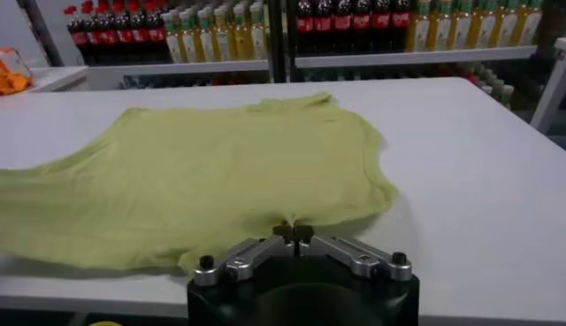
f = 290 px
Prompt: Let me know whether the surface at (218, 16) is farther from the camera than 0.5 m. (Y/N)
Response: Y.

Prompt: When you look at this photo, can you tell me which of the two, the surface at (517, 194) or the surface at (548, 52), is positioned farther away from the camera that took it?
Response: The surface at (548, 52).

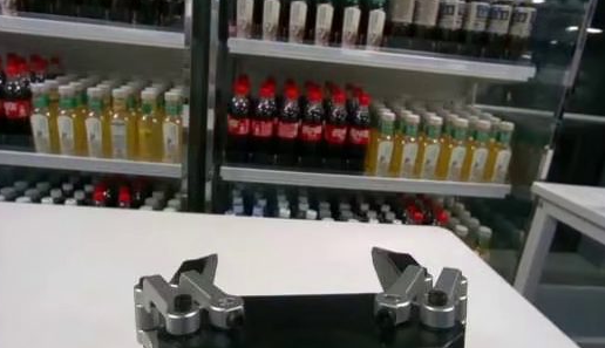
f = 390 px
Prompt: Let me know whether the surface at (127, 50) is farther from the camera than 3 m. (Y/N)
Response: N.

Prompt: When you look at this photo, can you tell me which of the two, the surface at (360, 218) or the surface at (95, 212), is positioned farther away from the camera that took it?
Response: The surface at (360, 218).

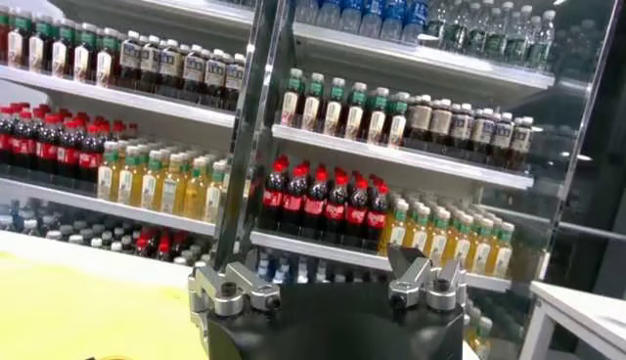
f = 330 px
Prompt: Let me know whether the surface at (49, 63) is farther from the camera than 0.5 m. (Y/N)
Response: Y.

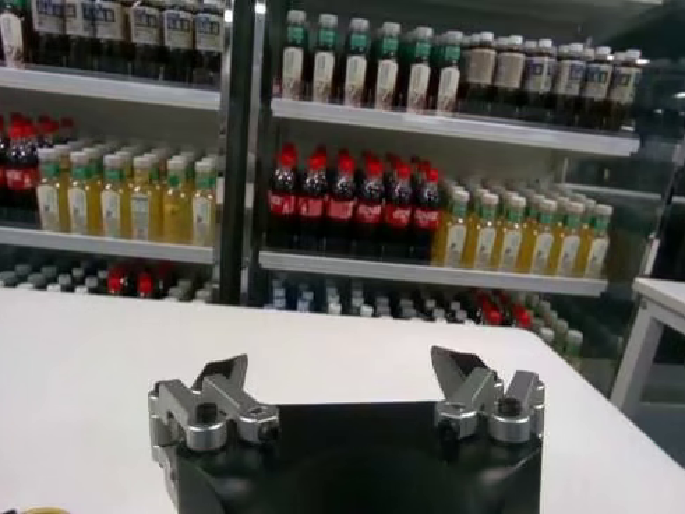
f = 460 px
Prompt: Let me know whether the surface at (147, 45) is farther from the camera than 0.7 m. (Y/N)
Response: Y.

